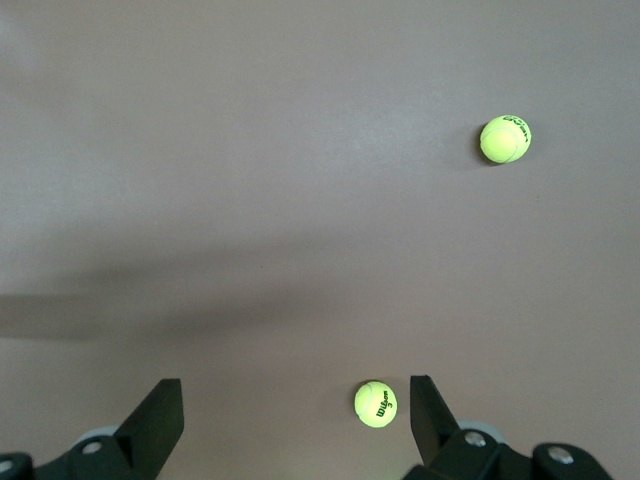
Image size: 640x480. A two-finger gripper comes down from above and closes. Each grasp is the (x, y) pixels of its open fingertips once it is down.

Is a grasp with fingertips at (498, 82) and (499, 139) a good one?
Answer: No

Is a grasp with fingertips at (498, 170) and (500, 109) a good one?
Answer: Yes

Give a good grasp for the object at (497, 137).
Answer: [[497, 110], [505, 169]]

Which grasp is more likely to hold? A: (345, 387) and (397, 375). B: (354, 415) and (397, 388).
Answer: B

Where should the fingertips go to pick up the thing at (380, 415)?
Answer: [[349, 406], [401, 396]]

